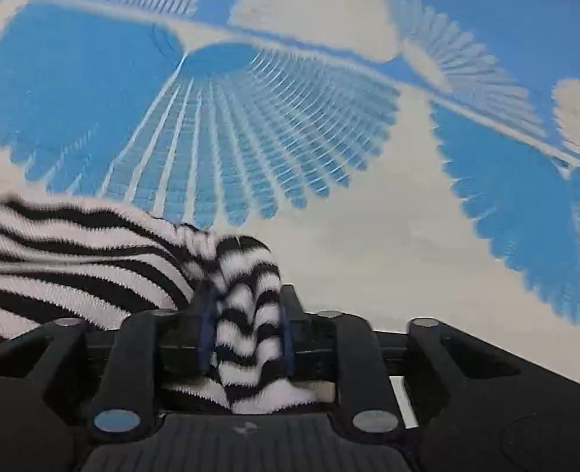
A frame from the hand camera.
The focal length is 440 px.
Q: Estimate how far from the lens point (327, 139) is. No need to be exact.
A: The camera sees point (327, 139) at a depth of 9 in.
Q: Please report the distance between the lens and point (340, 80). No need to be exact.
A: The depth of point (340, 80) is 11 in.
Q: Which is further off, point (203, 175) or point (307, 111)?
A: Comparing point (203, 175) with point (307, 111), the object at greater depth is point (307, 111).
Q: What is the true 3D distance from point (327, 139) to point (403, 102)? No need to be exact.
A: Straight-line distance, point (327, 139) to point (403, 102): 3 in.
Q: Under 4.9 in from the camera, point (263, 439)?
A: Yes.
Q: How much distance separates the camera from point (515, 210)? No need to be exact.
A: Relative to the camera, point (515, 210) sits at a depth of 10 in.
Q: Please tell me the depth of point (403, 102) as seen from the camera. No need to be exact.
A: The distance from the camera to point (403, 102) comes out to 11 in.
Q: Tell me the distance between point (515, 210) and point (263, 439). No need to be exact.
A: A string stretched from point (515, 210) to point (263, 439) would measure 10 in.
